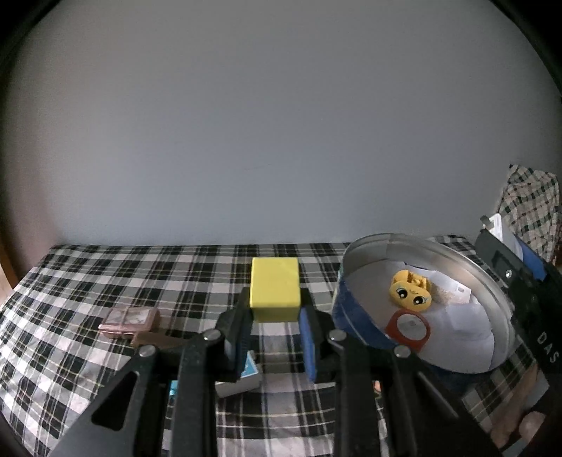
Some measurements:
Would you mind estimating how wide the yellow block at 274,286 is?
a) 4.0 cm
b) 10.6 cm
c) 2.5 cm
d) 6.5 cm
Answer: c) 2.5 cm
What's the 3D distance the yellow face toy at 408,291 to the yellow block at 274,286?
a) 67.2 cm
b) 119.2 cm
c) 37.9 cm
d) 21.4 cm
Answer: d) 21.4 cm
Estimate the distance from the camera to the yellow face toy at 408,291.
a) 77.5 cm
b) 12.5 cm
c) 22.9 cm
d) 42.2 cm
Answer: c) 22.9 cm
Find the distance between the plaid cloth at 207,284 and the camera.
a) 28.8 cm
b) 7.8 cm
c) 4.1 cm
d) 15.0 cm
Answer: a) 28.8 cm
Which of the pink case at 123,321 and the yellow block at 274,286 is at the greater distance from the camera?
a) the yellow block
b) the pink case
Answer: b) the pink case
